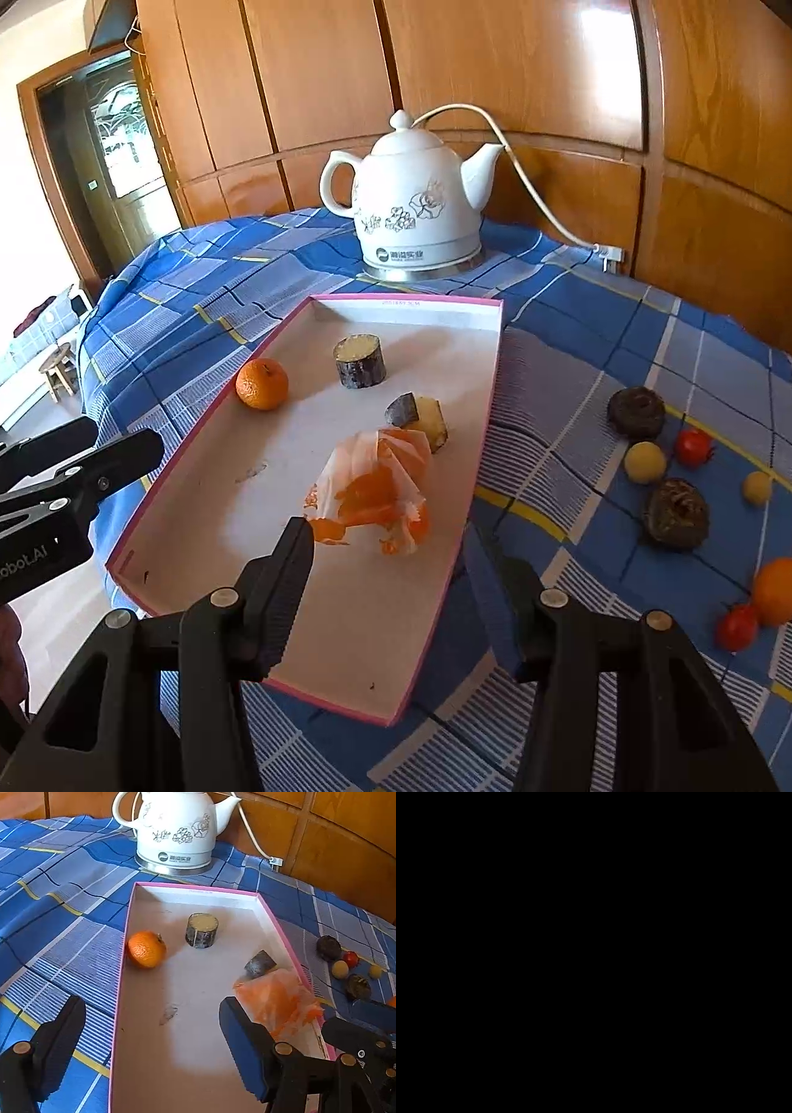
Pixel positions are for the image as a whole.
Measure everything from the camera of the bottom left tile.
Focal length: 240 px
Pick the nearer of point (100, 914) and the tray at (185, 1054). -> tray at (185, 1054)
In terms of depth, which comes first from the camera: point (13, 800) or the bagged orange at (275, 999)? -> bagged orange at (275, 999)
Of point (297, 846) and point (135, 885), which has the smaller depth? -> point (135, 885)
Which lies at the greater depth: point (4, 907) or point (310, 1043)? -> point (4, 907)
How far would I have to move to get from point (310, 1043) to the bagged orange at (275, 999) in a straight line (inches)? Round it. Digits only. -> 3
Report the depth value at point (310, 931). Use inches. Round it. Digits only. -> 15
